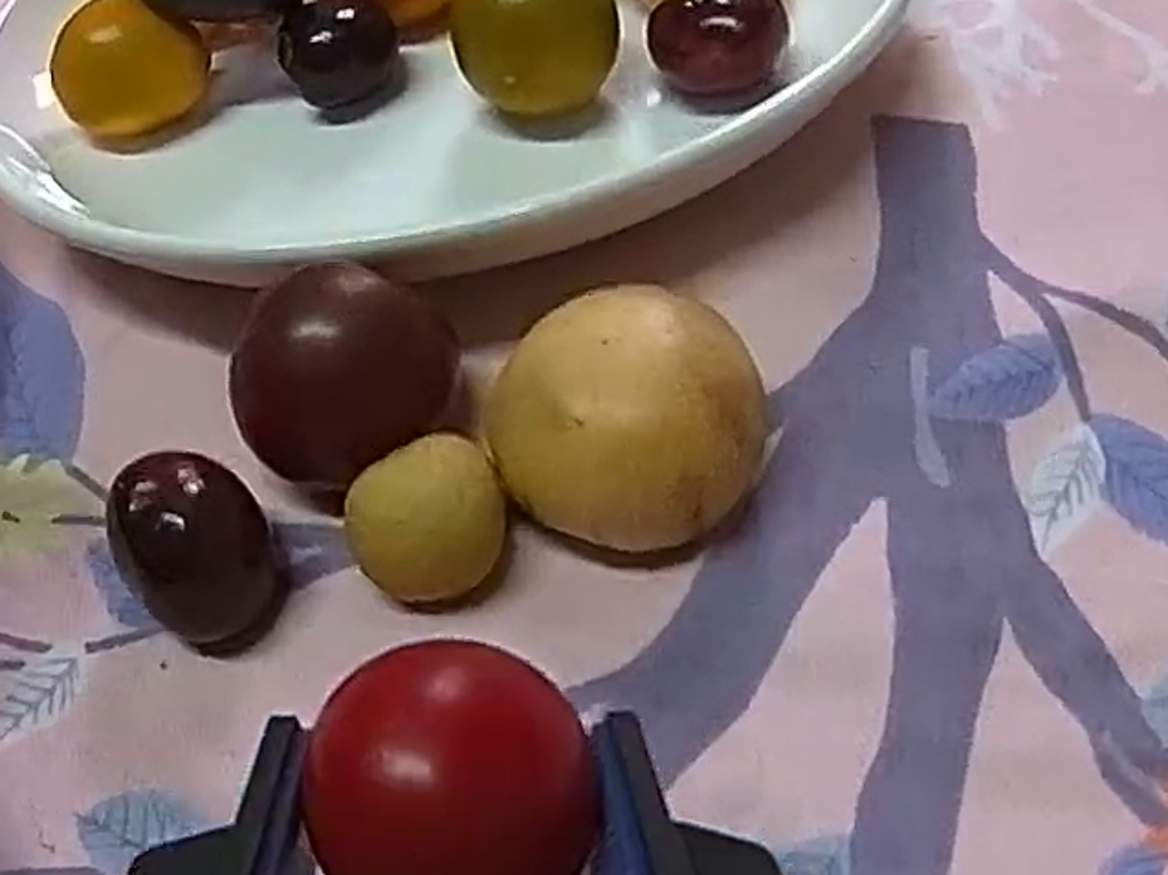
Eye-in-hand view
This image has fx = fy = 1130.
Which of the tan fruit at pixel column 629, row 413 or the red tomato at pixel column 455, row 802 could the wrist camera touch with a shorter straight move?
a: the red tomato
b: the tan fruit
a
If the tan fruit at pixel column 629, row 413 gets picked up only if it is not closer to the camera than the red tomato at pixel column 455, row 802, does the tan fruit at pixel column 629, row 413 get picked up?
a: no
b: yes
b
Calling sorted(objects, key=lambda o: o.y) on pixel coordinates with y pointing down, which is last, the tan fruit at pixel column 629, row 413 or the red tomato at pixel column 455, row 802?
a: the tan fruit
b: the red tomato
b
